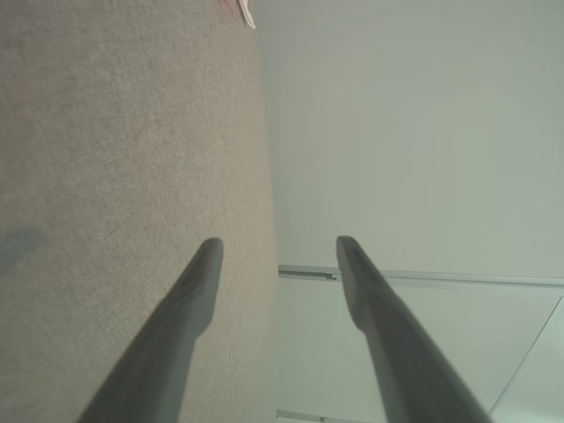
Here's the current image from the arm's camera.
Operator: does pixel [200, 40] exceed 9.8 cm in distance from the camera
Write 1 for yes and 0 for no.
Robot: 1
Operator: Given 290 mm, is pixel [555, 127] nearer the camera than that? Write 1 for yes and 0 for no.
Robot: 0
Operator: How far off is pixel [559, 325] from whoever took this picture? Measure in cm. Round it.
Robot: roughly 81 cm
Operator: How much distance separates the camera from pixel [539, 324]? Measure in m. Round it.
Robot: roughly 0.83 m
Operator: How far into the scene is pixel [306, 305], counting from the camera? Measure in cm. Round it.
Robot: roughly 110 cm
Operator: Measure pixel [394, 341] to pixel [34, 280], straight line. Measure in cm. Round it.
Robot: roughly 13 cm
